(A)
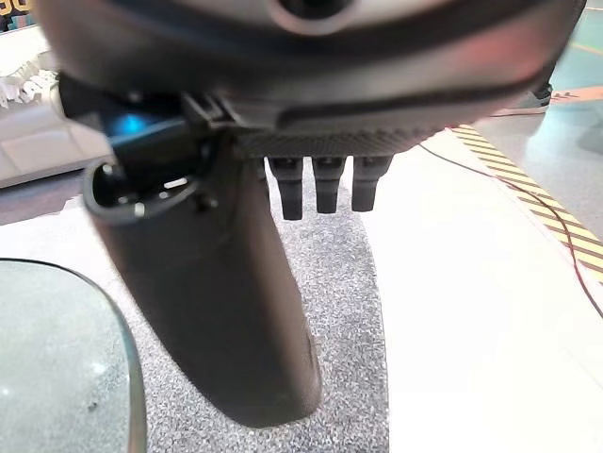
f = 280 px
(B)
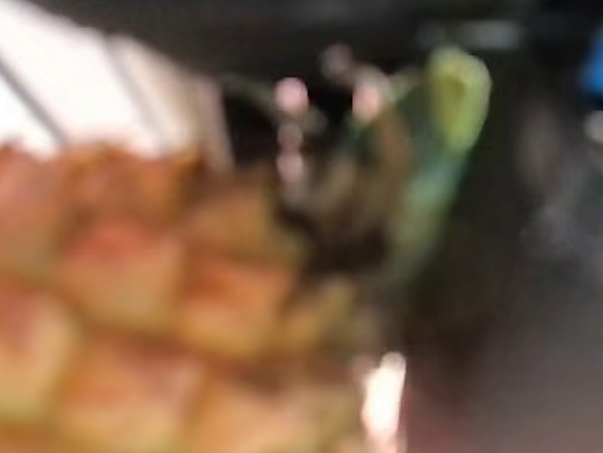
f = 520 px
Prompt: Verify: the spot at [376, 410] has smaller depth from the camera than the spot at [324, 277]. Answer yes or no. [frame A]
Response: yes

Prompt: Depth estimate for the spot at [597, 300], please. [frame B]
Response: 44 millimeters.

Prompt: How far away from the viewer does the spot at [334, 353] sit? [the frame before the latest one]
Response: Looks like 434 millimeters.

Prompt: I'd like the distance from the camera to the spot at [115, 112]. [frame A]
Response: That's 46 millimeters.

